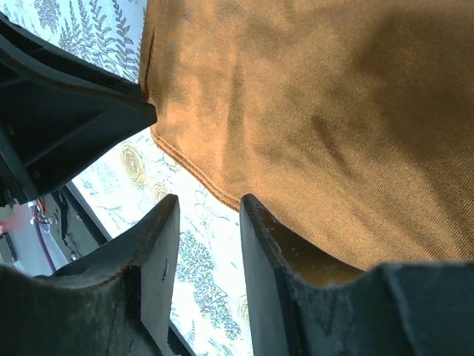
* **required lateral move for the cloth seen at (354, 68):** right
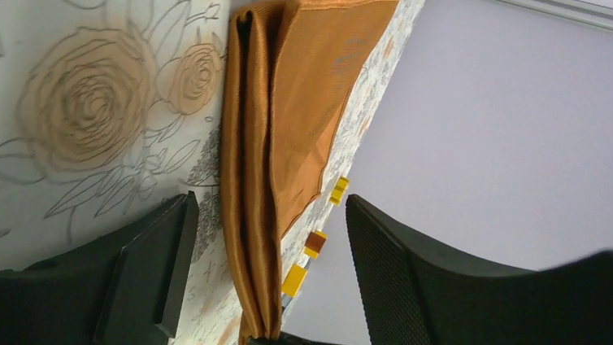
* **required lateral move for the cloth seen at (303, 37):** right
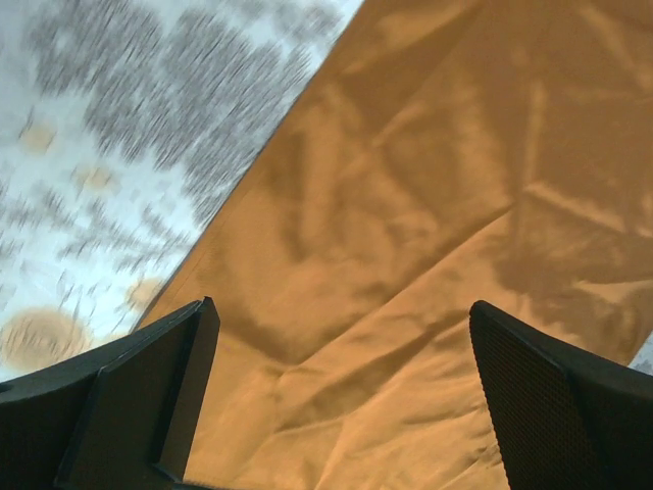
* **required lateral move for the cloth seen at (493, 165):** right
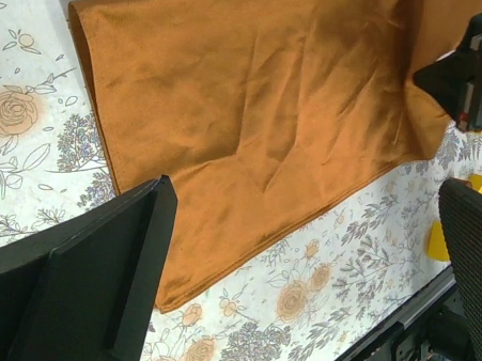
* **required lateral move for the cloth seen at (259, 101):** left
